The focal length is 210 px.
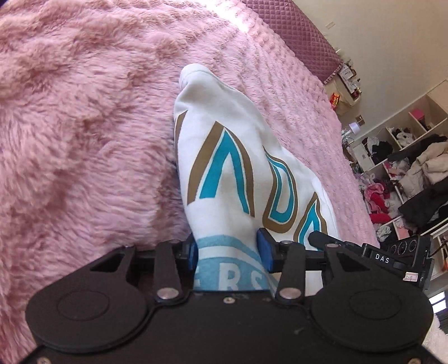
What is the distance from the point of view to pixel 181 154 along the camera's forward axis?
141 millimetres

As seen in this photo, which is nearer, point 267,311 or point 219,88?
point 267,311

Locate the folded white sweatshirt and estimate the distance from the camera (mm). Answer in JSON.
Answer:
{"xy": [224, 145], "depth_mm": 154}

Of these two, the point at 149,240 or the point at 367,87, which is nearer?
the point at 149,240

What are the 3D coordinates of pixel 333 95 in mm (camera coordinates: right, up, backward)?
(1024, 869, -1760)

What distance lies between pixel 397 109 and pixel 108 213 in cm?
324.2

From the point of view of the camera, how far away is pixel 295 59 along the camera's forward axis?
1.39 meters

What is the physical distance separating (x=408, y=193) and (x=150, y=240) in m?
2.62

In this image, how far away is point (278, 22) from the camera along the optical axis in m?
1.34

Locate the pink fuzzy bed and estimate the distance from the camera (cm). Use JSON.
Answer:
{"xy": [84, 139], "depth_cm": 10.4}

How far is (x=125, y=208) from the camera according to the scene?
10.8 centimetres

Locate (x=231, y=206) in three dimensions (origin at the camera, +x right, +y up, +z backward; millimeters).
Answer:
(1, -14, -126)

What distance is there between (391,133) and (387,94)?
1.861 ft

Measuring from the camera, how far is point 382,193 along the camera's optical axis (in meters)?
2.08

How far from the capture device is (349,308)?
0.150 ft

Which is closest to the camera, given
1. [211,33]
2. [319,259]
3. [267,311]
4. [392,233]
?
[267,311]

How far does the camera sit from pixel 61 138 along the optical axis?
9.1cm

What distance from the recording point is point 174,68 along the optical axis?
21.3 cm

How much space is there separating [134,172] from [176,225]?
0.140 feet
